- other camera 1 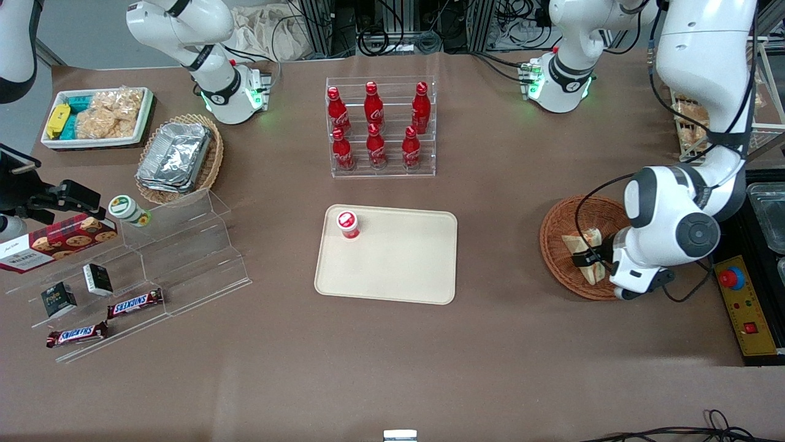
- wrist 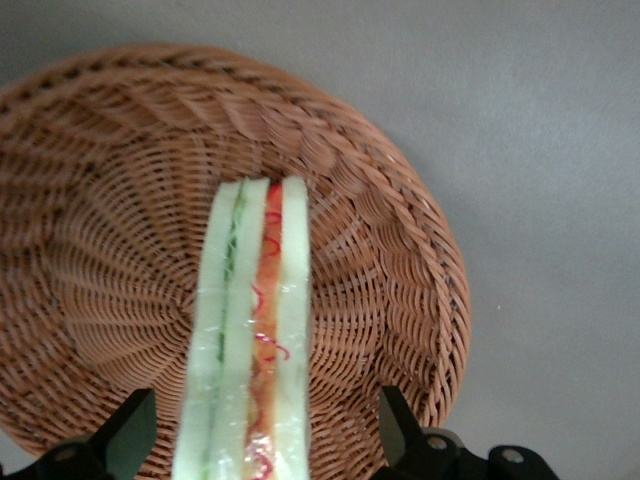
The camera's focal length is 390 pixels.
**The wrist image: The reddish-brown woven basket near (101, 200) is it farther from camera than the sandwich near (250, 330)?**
yes

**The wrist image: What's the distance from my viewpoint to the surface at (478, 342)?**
26.1 cm

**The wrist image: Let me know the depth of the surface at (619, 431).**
28.1 cm

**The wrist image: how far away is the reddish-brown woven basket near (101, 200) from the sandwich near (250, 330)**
13.1 cm

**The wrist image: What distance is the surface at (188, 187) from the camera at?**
21.6 cm

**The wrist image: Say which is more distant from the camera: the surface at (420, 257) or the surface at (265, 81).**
the surface at (420, 257)

